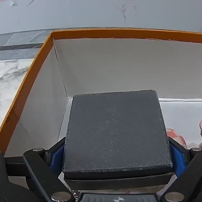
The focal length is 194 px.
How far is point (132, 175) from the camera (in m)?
0.11
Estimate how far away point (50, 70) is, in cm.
21.2
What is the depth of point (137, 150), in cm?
11.6
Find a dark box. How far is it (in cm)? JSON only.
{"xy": [117, 136], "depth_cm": 12.4}
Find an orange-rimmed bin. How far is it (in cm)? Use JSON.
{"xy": [159, 33], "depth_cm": 20.6}
